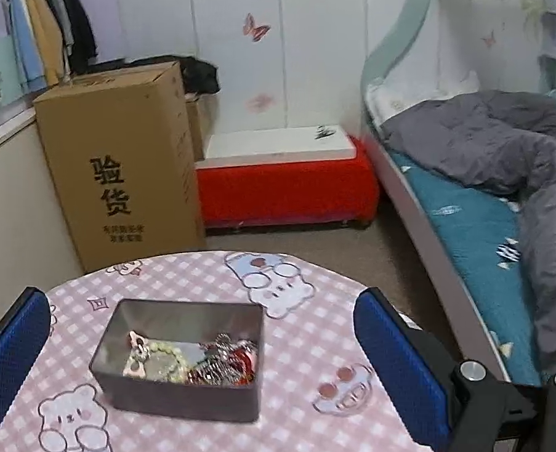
Input: What's the spatial distance between pixel <28, 8> and pixel <132, 265>? In inches, please. A rough figure will do.
Output: 44
Input: What's the depth to pixel <132, 265>? In inches, please. A rough figure will do.
Output: 20
Input: Estimate depth: pixel <325, 208>. In inches, please. A rough figure will do.
Output: 65
Input: For this image, determine the depth of pixel <447, 189>. In inches, please. A rough figure will do.
Output: 46
Input: checking depth order, pixel <28, 8> or pixel <361, 250> nearer the camera?
Output: pixel <28, 8>
Input: I wonder if pixel <322, 162> is further away from the camera than pixel <24, 211>.
Output: yes
